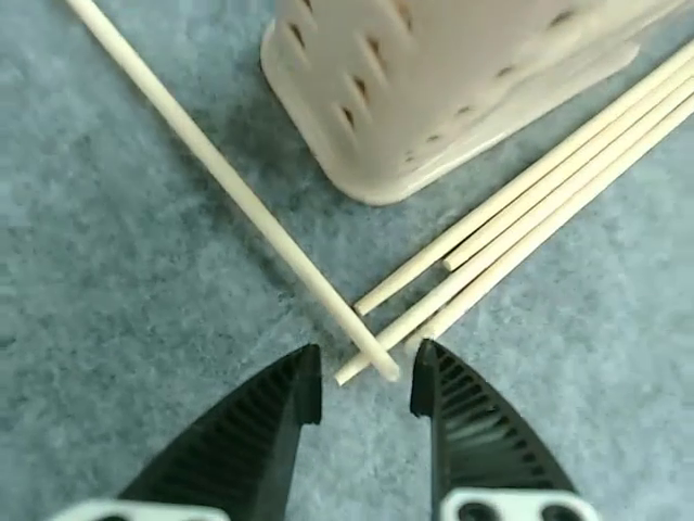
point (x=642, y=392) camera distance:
17 cm.
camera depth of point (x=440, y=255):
16 cm.
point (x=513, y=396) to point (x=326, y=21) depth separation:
5 cm.
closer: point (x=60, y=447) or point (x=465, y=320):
Point (x=60, y=447).
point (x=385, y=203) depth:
16 cm.
